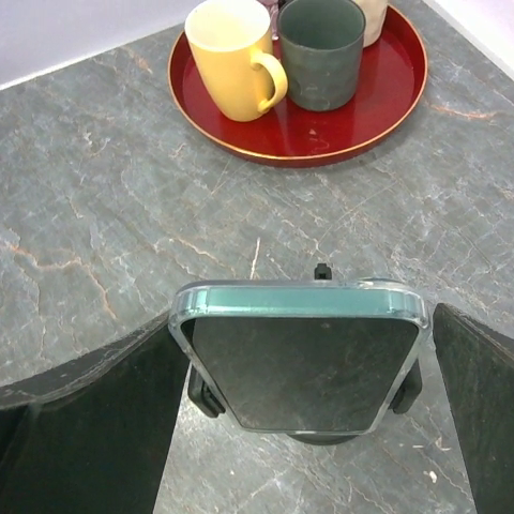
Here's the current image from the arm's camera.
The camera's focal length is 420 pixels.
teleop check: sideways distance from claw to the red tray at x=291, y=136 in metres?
left by 0.026
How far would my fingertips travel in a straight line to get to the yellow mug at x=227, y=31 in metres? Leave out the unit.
0.351
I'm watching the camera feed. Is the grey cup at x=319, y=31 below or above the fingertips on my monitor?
above
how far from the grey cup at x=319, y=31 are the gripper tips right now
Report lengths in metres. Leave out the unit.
0.394
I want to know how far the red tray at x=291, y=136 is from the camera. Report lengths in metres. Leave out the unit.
0.465
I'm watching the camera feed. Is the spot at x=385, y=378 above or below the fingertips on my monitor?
below
